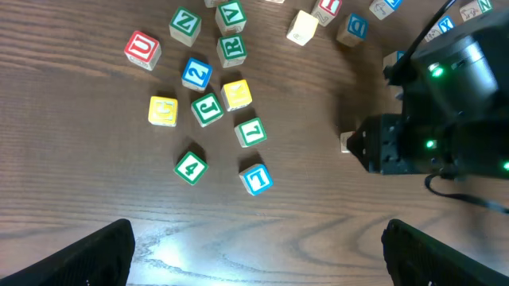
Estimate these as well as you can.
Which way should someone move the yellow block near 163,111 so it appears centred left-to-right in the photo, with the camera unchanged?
Right
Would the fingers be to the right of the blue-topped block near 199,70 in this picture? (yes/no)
Yes
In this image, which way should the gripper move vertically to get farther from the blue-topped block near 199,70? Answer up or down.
Down
